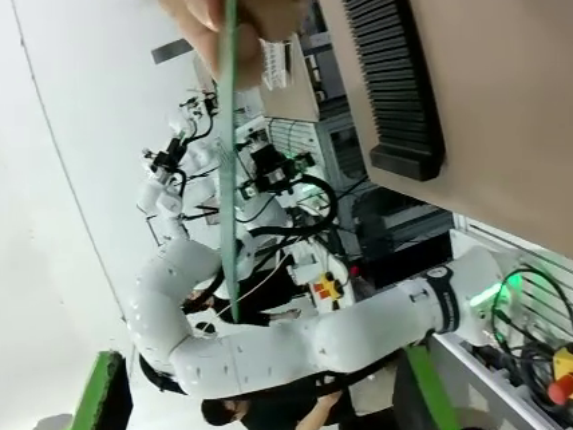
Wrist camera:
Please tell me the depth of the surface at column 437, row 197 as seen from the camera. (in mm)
roughly 757 mm

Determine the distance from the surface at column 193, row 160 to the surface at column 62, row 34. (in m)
roughly 3.581 m

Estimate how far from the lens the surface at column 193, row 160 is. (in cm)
roughly 186.9 cm

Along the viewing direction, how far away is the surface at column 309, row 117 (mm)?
roughly 1896 mm

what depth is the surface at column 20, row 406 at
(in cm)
roughly 444.0 cm

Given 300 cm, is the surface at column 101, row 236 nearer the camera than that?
no

